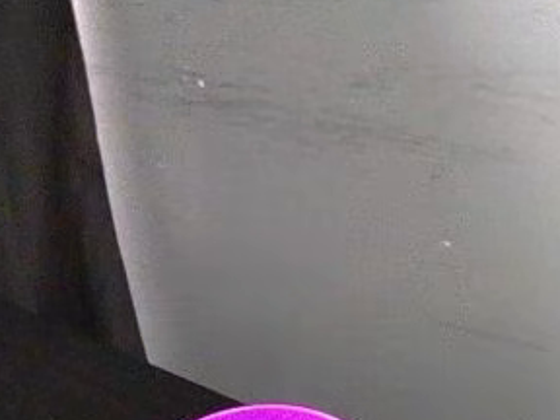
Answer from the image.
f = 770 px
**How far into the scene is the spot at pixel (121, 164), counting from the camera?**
~104.9cm

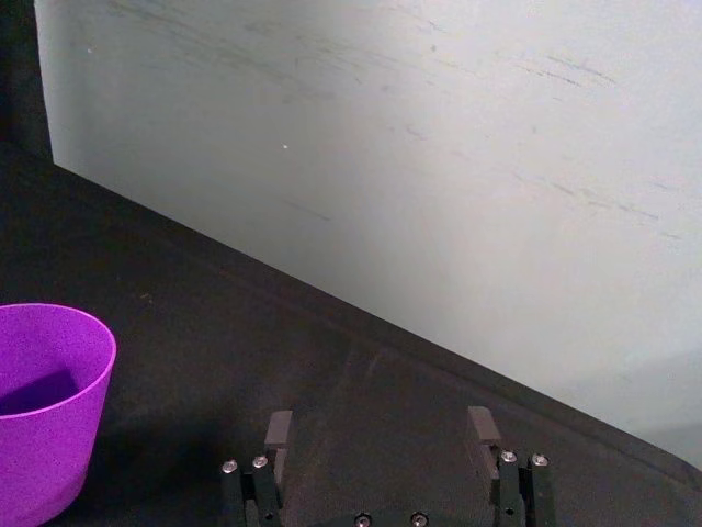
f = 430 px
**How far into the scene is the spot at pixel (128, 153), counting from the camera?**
~81.6cm

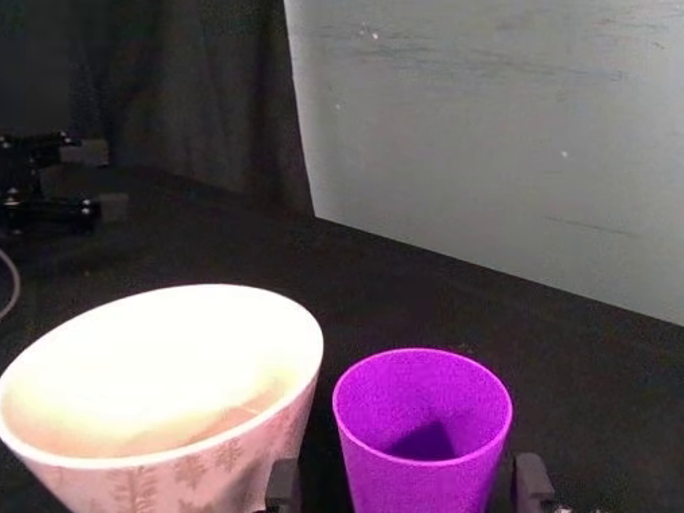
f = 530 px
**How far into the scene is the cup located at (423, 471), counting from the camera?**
~15.3cm

